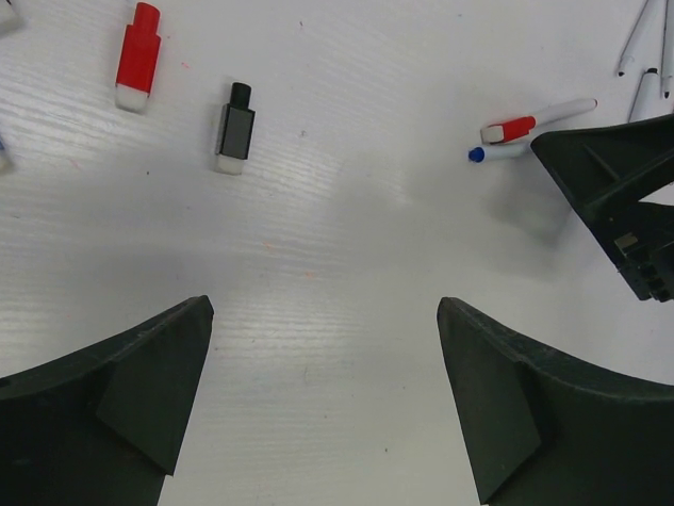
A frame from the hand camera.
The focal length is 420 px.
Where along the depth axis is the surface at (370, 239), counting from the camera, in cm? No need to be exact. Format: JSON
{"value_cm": 24}

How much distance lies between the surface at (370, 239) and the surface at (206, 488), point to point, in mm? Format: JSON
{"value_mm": 164}

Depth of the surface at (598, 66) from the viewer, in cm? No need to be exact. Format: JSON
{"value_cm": 31}

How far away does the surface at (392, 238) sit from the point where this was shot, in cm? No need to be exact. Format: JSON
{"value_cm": 25}

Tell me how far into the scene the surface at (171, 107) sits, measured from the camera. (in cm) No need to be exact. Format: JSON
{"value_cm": 18}

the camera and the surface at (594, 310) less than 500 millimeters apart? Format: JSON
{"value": true}

